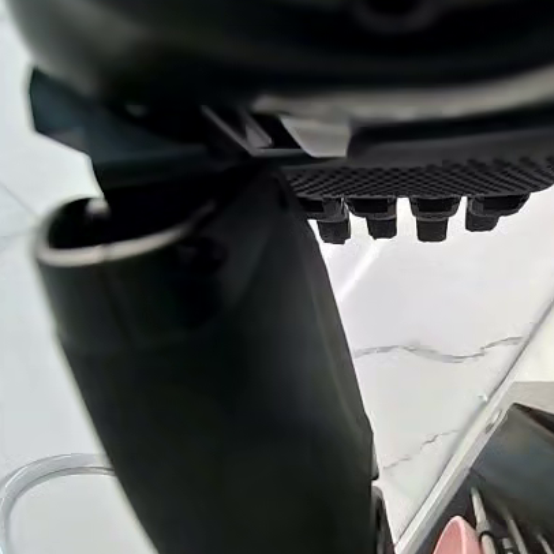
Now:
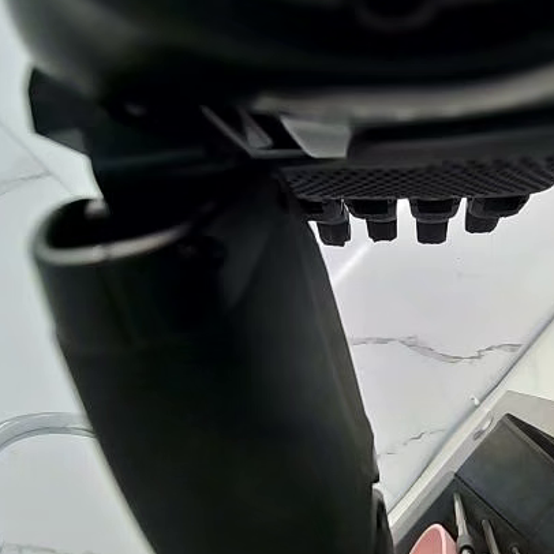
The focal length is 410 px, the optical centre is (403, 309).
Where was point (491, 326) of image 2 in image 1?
[491, 323]
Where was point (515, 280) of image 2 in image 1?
[508, 274]
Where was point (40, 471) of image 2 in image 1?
[64, 516]
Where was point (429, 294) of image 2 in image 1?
[426, 298]
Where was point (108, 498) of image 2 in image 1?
[133, 536]
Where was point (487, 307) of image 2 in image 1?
[485, 304]
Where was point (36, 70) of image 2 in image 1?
on the gripper
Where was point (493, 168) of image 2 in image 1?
on the gripper
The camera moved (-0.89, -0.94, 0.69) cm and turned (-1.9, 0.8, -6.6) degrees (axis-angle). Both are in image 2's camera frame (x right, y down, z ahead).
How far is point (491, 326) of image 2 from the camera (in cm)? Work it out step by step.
Same point in image 1: (491, 323)
Lens distortion: small
Corrected for the turn = (491, 323) rotated by (1.9, -0.8, 6.6) degrees = (484, 319)
Parallax in x = 484 - 491 = -7 px, too small to triangulate
Depth by eye ≈ 52.3 cm
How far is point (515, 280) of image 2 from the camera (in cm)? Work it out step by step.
Same point in image 1: (508, 274)
Lens distortion: small
Corrected for the turn = (508, 274) rotated by (1.9, -0.8, 6.6) degrees = (506, 272)
Parallax in x = 506 - 515 = -9 px, too small to triangulate
Depth by eye ≈ 52.9 cm
